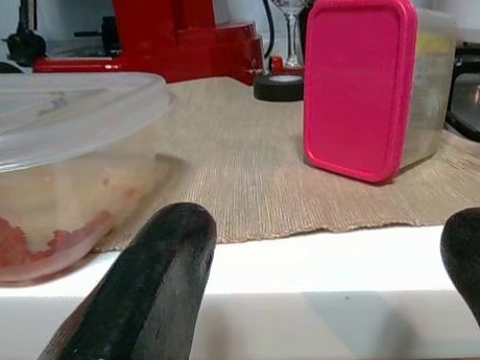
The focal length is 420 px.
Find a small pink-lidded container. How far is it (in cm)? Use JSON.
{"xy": [379, 52], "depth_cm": 20.7}
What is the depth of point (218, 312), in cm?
15.8
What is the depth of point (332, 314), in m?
0.158
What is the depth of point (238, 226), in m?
0.192
